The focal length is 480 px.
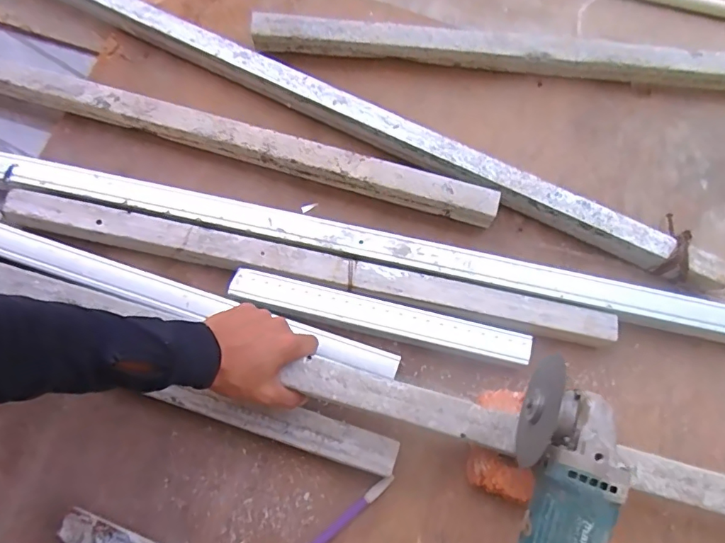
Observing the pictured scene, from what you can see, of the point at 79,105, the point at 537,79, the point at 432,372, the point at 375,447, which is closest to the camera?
the point at 375,447

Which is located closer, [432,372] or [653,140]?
[432,372]

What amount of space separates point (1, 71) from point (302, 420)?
58.4 centimetres

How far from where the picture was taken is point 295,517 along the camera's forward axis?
0.512 meters

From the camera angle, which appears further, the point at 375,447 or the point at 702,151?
the point at 702,151

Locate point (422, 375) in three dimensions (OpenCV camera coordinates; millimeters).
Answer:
(70, 124, 566)

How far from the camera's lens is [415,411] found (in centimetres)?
45.9

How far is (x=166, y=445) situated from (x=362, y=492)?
223 millimetres

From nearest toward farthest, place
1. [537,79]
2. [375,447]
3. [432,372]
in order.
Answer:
1. [375,447]
2. [432,372]
3. [537,79]

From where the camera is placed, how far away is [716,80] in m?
0.681

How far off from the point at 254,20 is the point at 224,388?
497 millimetres

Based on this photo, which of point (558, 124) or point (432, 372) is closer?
point (432, 372)

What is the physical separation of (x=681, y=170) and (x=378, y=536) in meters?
0.607

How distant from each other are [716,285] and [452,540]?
0.423 metres

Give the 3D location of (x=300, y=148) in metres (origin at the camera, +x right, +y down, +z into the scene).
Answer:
(-0.076, -0.149, 0.597)

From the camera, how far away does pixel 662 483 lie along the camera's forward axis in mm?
444

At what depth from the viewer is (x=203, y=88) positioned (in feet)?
2.272

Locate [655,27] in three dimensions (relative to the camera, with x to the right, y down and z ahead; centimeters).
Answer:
(46.4, -38.5, 77.3)

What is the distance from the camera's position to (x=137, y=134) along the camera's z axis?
0.648 metres

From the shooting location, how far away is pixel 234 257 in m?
0.564

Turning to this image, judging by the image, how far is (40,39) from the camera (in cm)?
73.5

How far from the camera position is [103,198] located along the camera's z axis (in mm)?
583

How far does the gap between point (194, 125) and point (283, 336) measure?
0.319 meters
